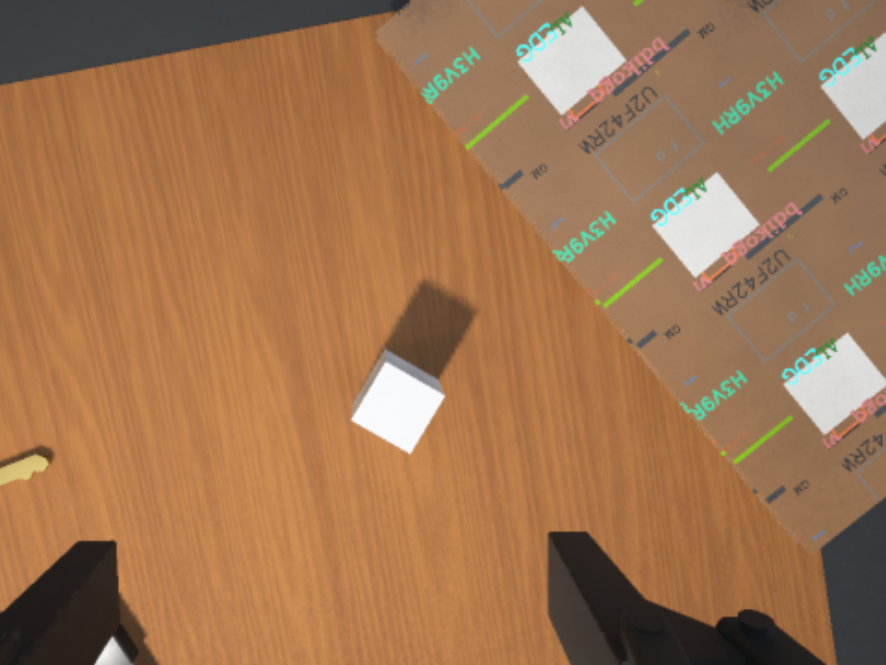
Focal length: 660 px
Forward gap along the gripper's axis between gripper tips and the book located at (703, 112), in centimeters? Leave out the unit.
11.3
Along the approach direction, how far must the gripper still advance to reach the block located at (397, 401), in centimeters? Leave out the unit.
9.9
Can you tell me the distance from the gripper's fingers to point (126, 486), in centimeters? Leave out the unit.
15.2
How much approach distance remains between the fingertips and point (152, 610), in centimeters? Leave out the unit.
12.1
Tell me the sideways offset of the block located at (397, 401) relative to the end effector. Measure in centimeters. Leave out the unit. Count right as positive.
1.6
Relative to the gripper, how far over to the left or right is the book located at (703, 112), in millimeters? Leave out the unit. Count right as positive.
122
